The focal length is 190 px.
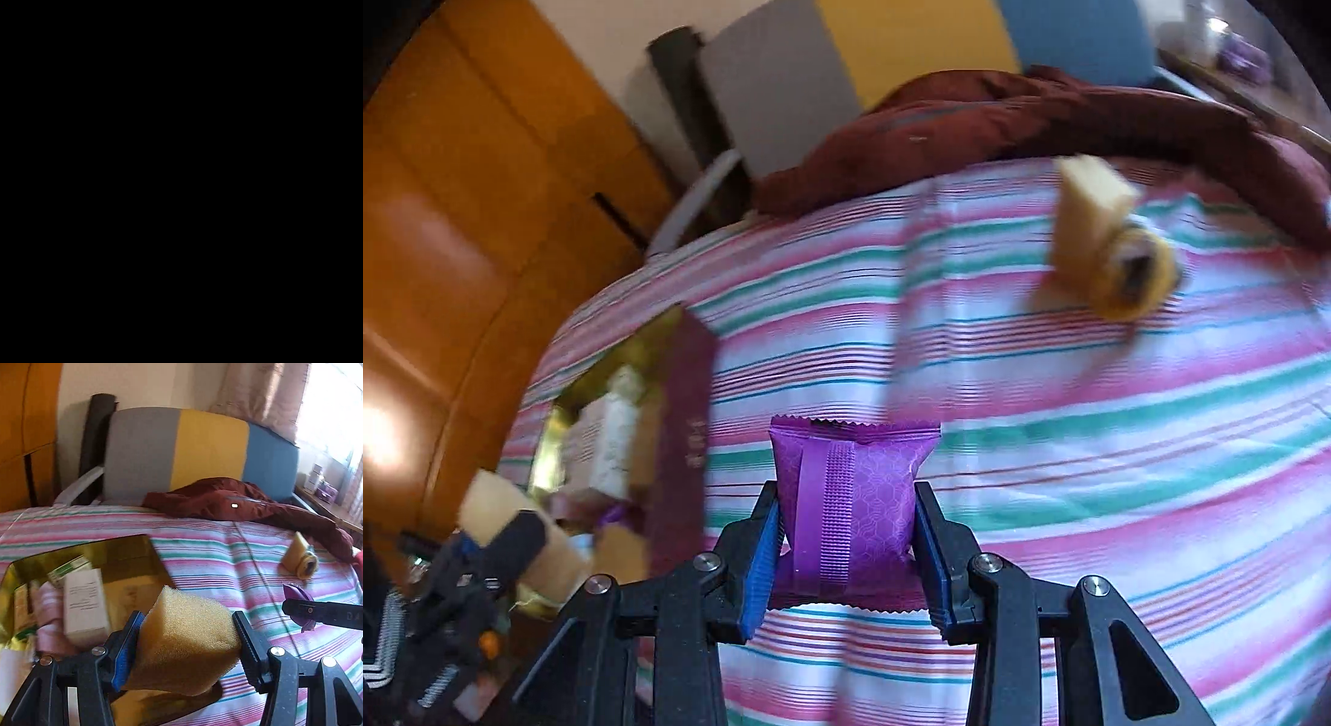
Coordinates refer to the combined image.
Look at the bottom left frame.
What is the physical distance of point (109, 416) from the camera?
846 millimetres

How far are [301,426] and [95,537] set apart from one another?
59.01 inches

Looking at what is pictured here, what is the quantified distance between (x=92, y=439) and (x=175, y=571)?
0.989 metres

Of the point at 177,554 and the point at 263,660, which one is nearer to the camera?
the point at 263,660

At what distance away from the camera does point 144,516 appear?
0.463 meters

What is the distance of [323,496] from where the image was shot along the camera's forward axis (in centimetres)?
107.1

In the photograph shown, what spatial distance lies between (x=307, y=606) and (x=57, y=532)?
494 mm

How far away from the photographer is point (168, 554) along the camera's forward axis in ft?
1.171

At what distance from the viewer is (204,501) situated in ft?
1.459

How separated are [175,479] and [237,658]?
0.956 metres

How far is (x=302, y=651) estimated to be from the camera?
0.209 meters

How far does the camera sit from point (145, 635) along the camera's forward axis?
8.6cm

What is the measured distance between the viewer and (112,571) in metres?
0.307

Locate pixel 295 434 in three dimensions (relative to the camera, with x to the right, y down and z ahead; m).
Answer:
(0.638, -0.659, 0.793)

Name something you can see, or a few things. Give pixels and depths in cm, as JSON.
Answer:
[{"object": "tape roll", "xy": [299, 556], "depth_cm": 34.9}, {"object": "packet", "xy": [298, 594], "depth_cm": 18.0}, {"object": "white carton", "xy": [85, 601], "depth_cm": 19.3}, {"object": "gold-lined box", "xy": [136, 549], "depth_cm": 32.5}, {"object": "dark red jacket", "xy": [237, 501], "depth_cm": 47.7}, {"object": "yellow sponge", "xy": [185, 638], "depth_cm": 7.5}]

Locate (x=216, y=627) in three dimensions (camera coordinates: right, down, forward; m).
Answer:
(0.018, 0.041, 0.087)

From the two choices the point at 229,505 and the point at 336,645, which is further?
the point at 229,505

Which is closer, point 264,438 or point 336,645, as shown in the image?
point 336,645
